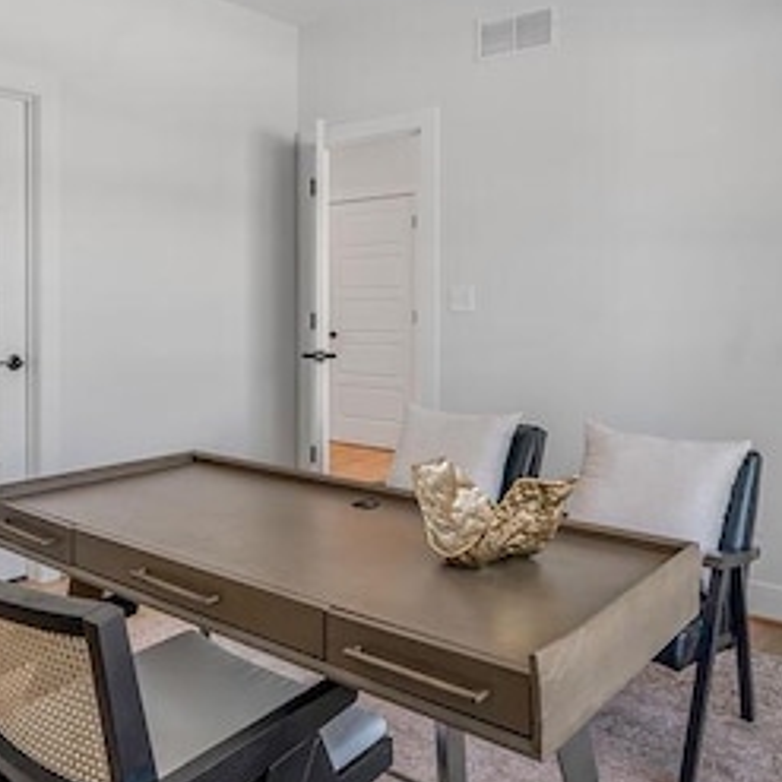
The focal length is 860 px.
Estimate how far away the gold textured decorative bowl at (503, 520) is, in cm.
160.0
